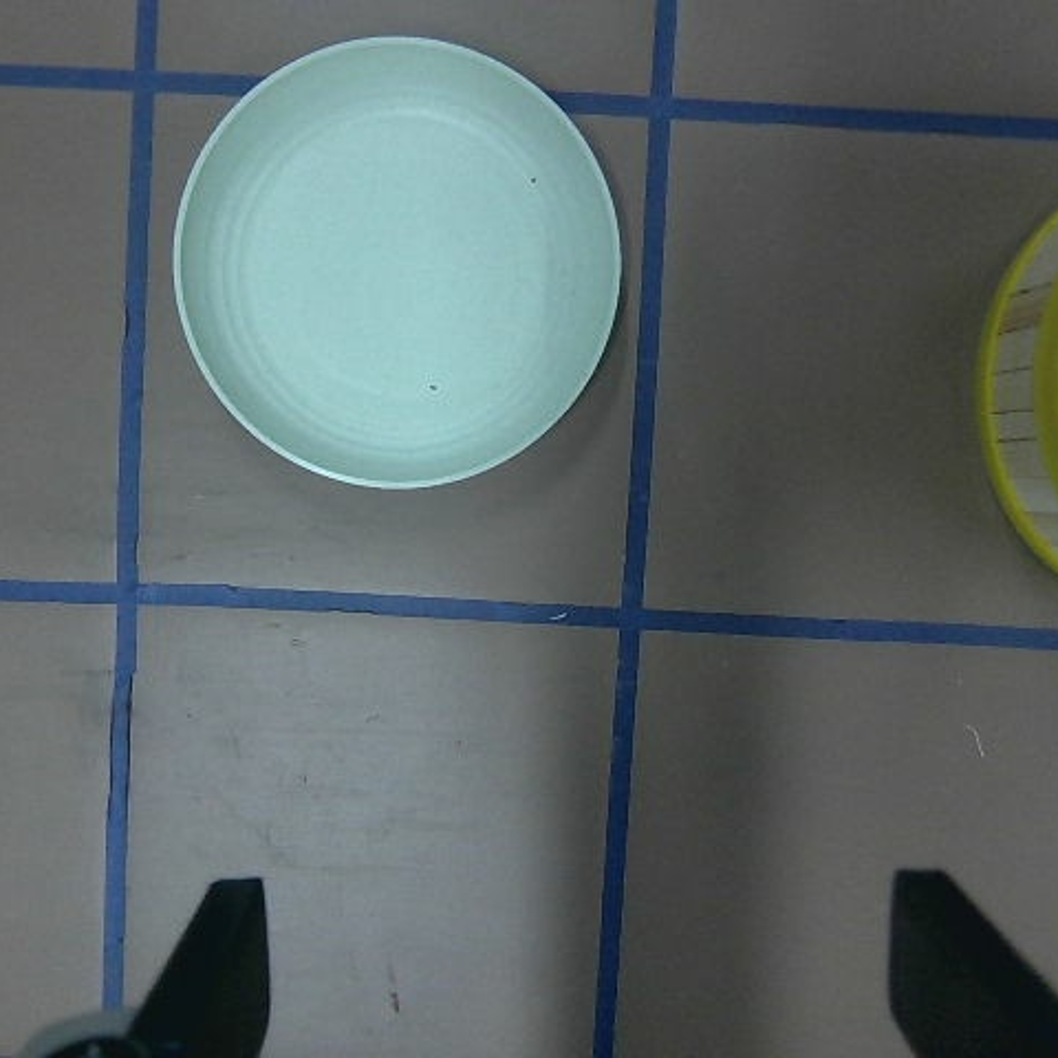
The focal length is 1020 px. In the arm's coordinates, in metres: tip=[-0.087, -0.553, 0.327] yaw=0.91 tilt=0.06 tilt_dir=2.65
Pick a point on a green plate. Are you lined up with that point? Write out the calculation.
Green plate: at (395, 241)
Going straight down, the gripper lands at: (527, 623)
Error right in the image ≈ -0.059 m
Error up in the image ≈ 0.181 m
Image right, in the arm's axes = (cos(yaw), sin(yaw)) = (cos(0.91), sin(0.91)) = (0.614, 0.790)
Image up, in the arm's axes = (-sin(yaw), cos(yaw)) = (-0.790, 0.614)
Move = error right × image right + error up × image up = -0.059 × (0.614, 0.790) + 0.181 × (-0.790, 0.614) = (-0.179, 0.065) m
Goal = tip + move = (-0.087, -0.553) + (-0.179, 0.065) = (-0.266, -0.488) m
Length of the move = √((-0.179)² + 0.065²) = 0.190 m
Lined up (within 0.02 m)? 0.190 ≥ 0.02, so no
